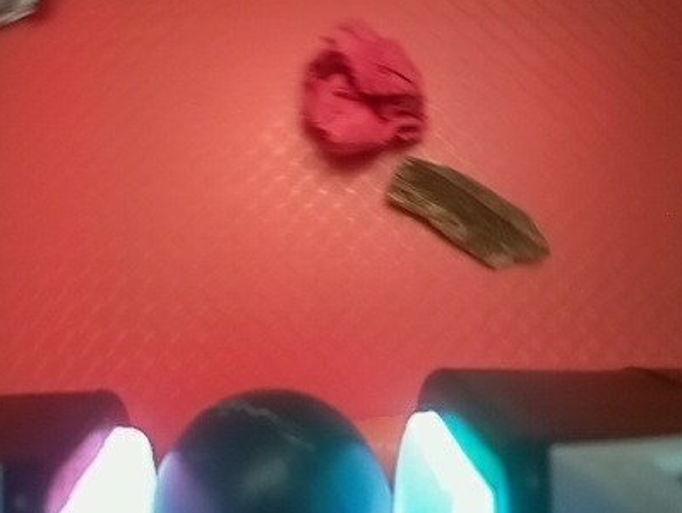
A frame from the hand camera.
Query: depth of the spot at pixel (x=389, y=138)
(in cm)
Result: 25.1 cm
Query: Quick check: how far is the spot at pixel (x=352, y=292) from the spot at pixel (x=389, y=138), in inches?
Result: 2.7 in
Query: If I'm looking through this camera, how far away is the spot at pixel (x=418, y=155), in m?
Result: 0.256 m
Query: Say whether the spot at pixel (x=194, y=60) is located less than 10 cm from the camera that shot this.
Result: no
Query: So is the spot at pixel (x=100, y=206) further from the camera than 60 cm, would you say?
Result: no
